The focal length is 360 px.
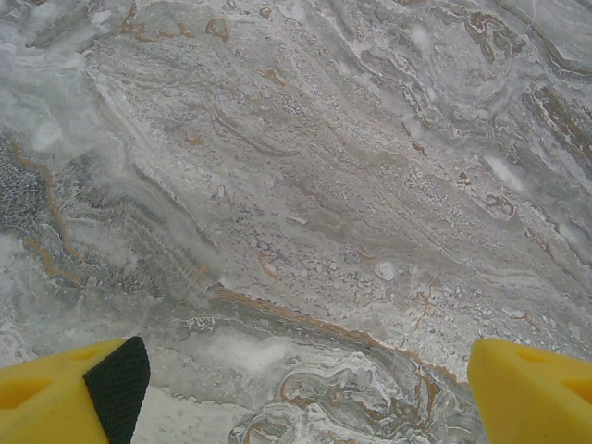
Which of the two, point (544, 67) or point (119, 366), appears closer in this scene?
point (119, 366)

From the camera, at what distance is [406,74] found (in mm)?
239

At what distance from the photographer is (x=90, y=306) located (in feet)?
0.496

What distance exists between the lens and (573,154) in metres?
0.260

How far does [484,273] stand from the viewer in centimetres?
20.8

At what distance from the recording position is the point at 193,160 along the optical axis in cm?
18.3

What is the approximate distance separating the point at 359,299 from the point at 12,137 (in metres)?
0.180

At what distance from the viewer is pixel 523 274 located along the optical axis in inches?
8.49

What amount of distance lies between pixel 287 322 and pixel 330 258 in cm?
3.9

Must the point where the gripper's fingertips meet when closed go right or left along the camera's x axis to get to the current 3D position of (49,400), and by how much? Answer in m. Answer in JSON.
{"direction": "left", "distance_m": 0.044}

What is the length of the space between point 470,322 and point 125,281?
176 millimetres

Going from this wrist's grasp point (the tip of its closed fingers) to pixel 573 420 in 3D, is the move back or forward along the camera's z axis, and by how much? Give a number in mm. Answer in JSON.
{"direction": "back", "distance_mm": 35}

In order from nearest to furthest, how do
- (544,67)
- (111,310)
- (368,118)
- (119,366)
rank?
(119,366) < (111,310) < (368,118) < (544,67)

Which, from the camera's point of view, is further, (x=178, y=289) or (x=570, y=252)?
(x=570, y=252)

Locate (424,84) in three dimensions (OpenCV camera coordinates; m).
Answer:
(0.082, -0.092, 0.241)

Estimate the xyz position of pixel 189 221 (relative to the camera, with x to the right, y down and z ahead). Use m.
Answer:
(-0.053, 0.000, 0.173)

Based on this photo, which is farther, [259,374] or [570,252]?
[570,252]

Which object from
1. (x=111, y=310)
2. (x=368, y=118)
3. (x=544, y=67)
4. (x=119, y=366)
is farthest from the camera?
(x=544, y=67)

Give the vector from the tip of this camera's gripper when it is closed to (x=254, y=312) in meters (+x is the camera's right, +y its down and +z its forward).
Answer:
(-0.022, 0.007, 0.075)

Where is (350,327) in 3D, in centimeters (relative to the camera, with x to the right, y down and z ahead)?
(2.4, 5.2, 17.8)

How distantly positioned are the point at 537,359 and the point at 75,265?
167 millimetres

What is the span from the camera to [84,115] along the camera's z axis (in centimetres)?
17.5

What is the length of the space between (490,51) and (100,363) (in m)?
0.311

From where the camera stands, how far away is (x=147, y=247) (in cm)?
16.4

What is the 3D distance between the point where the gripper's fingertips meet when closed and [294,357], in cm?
7.9

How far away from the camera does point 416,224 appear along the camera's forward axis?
0.677ft

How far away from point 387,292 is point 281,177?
82 mm
